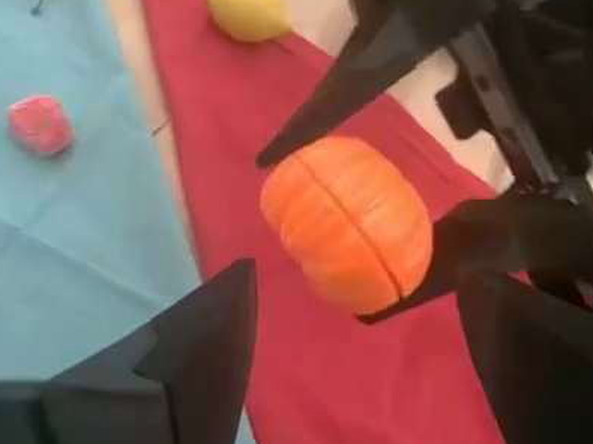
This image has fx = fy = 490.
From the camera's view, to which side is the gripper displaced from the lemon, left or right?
Right
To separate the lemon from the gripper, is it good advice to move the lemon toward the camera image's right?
No
